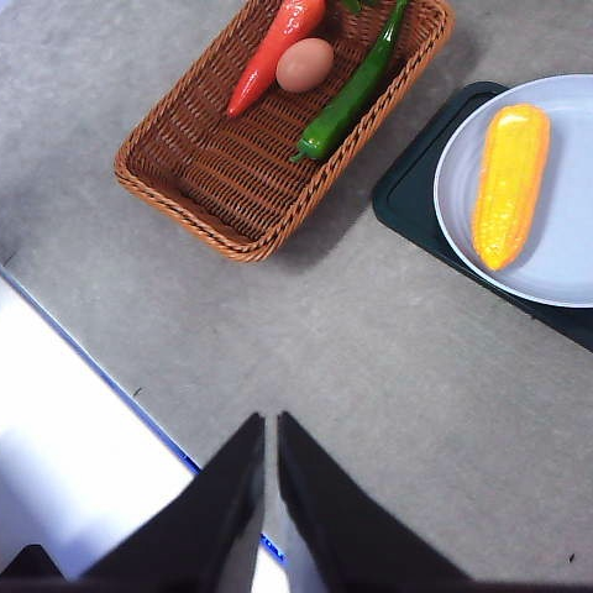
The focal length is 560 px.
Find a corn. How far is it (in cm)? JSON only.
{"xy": [518, 136], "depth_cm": 42.5}
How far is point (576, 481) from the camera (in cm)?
37.3
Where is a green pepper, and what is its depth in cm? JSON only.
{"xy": [325, 132], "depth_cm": 47.8}
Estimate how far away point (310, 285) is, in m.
0.479
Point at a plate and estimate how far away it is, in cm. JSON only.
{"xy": [586, 256], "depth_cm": 41.9}
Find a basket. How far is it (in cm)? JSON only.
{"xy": [218, 173], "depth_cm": 53.9}
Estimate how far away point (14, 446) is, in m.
0.510
